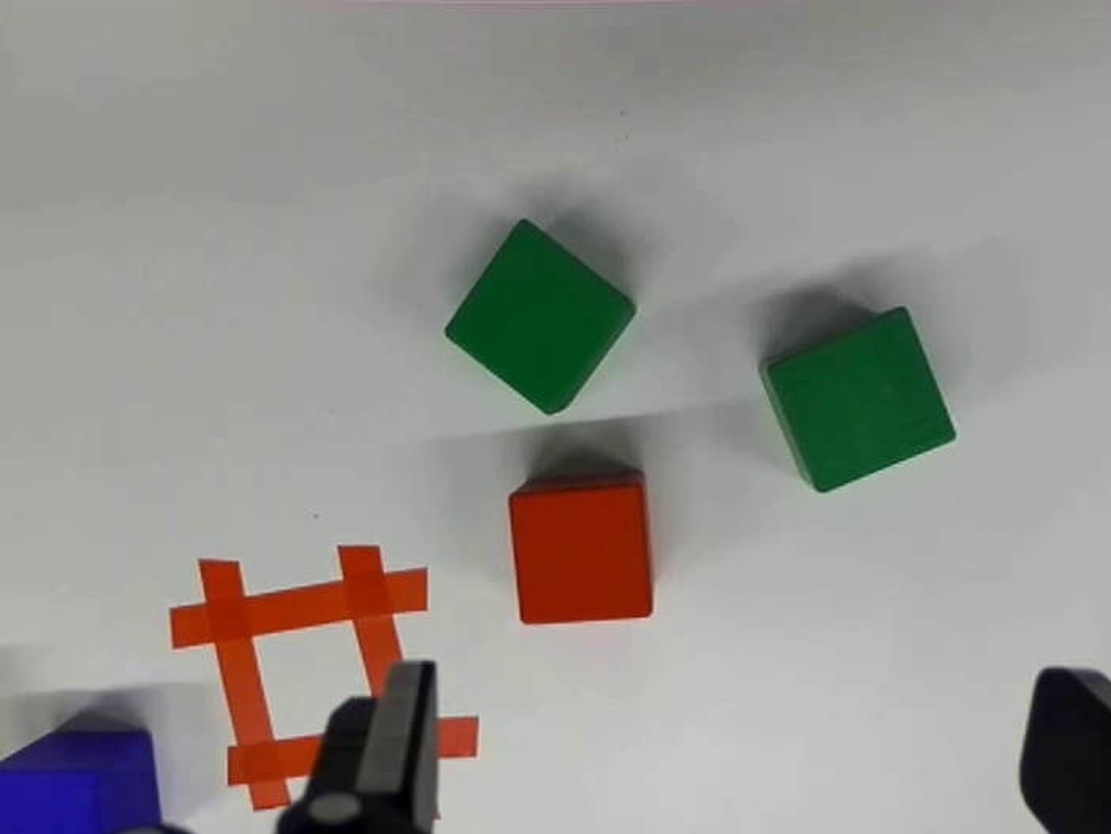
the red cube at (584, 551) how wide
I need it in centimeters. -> 5.0 cm
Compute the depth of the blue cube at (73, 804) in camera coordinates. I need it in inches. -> 17.6 in
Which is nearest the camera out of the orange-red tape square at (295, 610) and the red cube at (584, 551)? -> the red cube
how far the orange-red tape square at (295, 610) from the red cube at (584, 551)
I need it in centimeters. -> 14.5 cm
